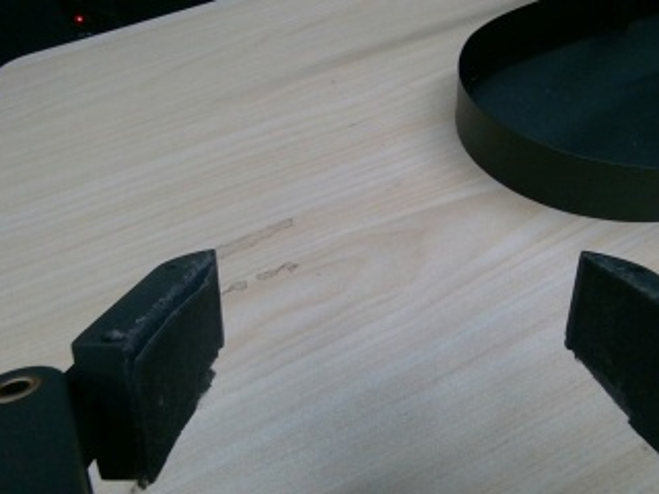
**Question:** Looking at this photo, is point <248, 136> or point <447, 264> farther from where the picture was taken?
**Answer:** point <248, 136>

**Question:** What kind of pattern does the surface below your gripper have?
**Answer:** Pale wood grain

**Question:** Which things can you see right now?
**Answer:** I can see a table, a dark round tray-like container, my two gripper fingers and a small red light in the dark background.

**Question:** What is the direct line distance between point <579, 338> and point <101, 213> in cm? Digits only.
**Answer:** 24.5

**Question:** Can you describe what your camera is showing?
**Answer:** My two dark gripper fingers are held open over a light wooden table, with a round, dark, shallow container near the upper right.

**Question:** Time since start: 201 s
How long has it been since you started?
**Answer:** It has been 201 seconds since I started.

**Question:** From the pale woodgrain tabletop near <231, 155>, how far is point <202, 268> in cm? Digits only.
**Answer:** 19.0

